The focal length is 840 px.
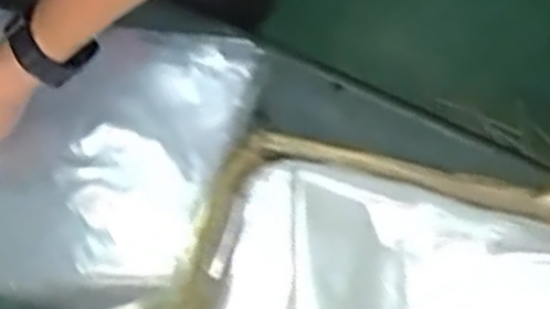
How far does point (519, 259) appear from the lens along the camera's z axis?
78.7cm

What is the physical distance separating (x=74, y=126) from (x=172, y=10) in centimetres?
14.1

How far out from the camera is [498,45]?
5.498 ft

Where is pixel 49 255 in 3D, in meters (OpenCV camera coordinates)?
(-0.198, 0.090, 0.720)

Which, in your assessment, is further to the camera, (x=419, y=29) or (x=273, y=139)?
(x=419, y=29)

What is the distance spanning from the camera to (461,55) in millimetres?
1648

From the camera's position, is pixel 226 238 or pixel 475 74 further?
pixel 475 74

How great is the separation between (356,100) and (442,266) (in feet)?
0.545

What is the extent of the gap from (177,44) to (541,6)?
3.718ft

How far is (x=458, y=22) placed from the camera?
5.473 feet

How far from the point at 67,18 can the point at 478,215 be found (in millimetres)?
400

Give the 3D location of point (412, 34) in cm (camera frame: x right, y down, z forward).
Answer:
(25.1, -22.5, 163.0)

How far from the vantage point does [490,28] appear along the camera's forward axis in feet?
5.516

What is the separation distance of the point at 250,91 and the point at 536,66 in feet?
3.431

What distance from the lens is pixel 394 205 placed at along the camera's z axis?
2.460ft

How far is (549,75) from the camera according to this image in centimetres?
167.5

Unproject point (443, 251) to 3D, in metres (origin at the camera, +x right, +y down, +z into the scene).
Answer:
(0.146, 0.085, 0.781)

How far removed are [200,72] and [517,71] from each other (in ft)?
3.425

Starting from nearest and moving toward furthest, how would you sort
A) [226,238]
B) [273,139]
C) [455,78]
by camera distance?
[273,139], [226,238], [455,78]

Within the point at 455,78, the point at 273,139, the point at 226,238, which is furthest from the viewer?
the point at 455,78

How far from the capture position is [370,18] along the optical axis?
160.9 cm

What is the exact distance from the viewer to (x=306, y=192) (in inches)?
29.23
